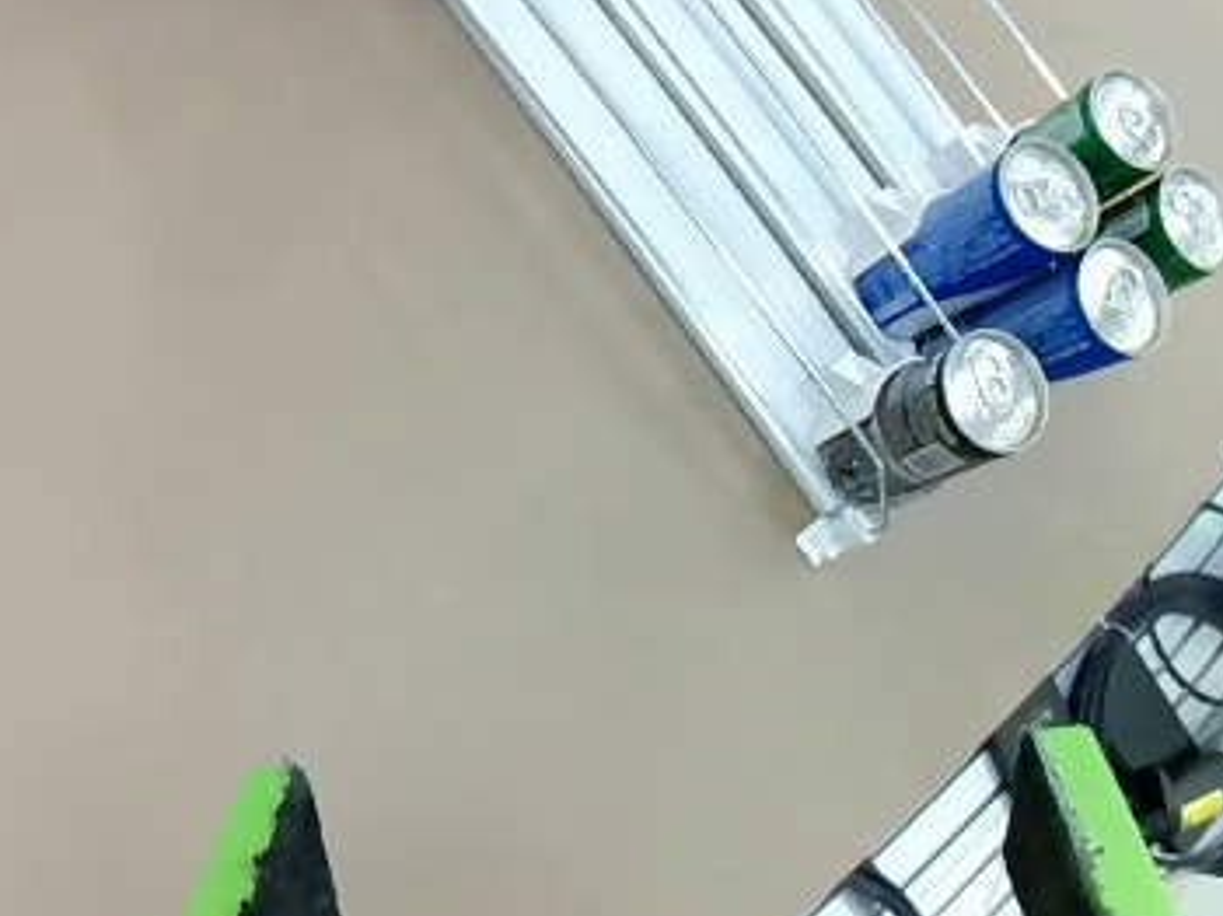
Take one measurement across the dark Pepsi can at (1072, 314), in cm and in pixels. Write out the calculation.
Real size ≈ 4.5 cm
Opposite edges: (1051, 274), (1101, 366)
Size in the image = √((1101 - 1051)² + (366 - 274)²) = 105 px
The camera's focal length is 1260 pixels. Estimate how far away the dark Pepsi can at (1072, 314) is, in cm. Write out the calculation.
Depth = focal length · real size / size in the image = 1260 · 4.5 / 105 = 54.0 cm
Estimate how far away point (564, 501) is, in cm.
56.9
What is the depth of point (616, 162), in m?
0.603
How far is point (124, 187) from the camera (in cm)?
53.4
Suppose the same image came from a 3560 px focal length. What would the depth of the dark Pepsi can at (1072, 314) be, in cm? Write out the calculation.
Depth = focal length · real size / size in the image = 3560 · 4.5 / 105 = 152.6 cm
